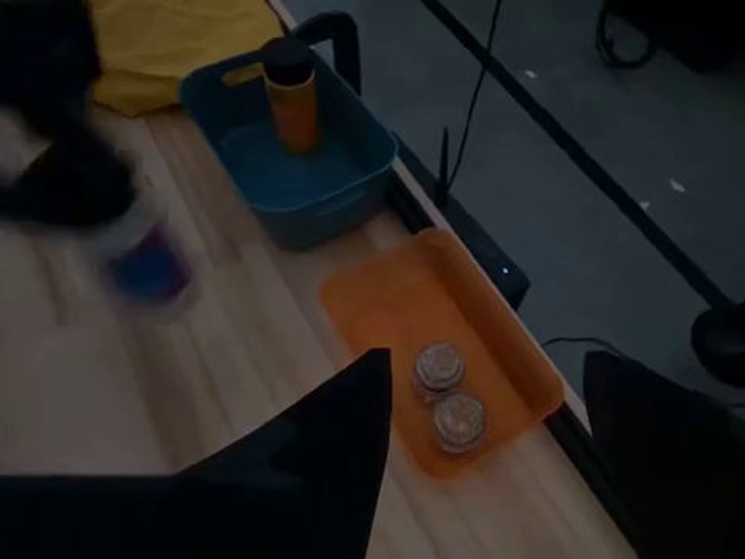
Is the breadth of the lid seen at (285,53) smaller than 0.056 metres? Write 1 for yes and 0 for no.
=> 1
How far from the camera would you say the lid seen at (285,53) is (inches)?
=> 18.7 inches
